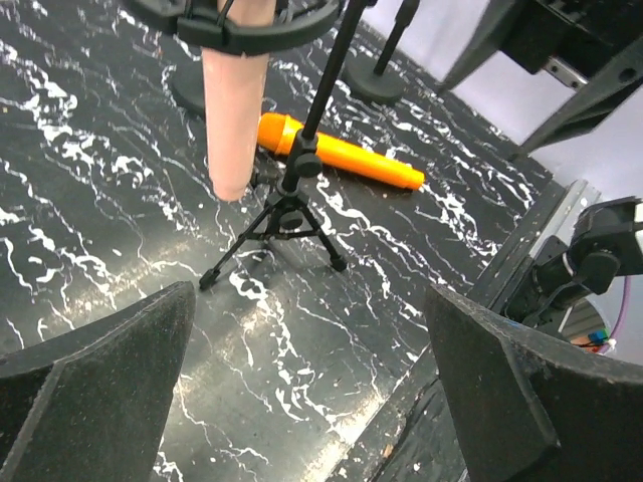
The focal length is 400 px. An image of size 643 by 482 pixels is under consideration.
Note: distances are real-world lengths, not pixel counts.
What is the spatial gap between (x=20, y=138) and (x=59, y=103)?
0.217 feet

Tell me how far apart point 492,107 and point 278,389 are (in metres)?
0.640

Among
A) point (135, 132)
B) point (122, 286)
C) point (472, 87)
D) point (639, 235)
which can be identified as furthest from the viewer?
point (472, 87)

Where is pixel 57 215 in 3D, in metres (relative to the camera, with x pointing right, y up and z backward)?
(-0.258, 0.029, -0.391)

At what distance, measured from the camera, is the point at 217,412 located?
34.3 cm

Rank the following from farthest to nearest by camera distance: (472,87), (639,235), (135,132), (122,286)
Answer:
(472,87)
(135,132)
(639,235)
(122,286)

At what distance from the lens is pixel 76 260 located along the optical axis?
0.374 m

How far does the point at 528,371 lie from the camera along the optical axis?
0.080m

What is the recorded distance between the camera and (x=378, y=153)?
582 mm

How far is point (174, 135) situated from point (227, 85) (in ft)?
1.044

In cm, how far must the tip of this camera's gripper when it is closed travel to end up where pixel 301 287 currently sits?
28.3

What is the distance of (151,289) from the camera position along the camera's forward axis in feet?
1.250

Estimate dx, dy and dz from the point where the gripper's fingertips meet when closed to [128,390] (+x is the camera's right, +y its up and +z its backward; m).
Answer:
(-0.045, -0.018, 0.052)

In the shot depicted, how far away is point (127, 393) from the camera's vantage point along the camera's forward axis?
0.097 metres

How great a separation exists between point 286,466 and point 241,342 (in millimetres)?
115

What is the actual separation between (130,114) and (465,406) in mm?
504

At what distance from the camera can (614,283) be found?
59.3 centimetres

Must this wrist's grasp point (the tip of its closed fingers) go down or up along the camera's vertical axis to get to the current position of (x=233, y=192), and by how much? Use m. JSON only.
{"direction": "up", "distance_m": 0.057}

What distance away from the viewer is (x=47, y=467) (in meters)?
0.071

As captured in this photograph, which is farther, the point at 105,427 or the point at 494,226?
the point at 494,226

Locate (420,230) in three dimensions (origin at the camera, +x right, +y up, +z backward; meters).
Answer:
(0.142, 0.019, -0.527)

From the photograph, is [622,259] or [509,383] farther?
[622,259]

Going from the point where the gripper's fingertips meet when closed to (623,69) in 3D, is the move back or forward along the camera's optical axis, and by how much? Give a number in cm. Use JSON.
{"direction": "forward", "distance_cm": 9.4}

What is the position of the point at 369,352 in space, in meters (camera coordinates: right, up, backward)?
(0.058, -0.115, -0.415)

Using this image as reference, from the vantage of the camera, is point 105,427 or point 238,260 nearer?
point 105,427

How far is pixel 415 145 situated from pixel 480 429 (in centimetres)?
56.8

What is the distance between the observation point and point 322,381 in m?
0.385
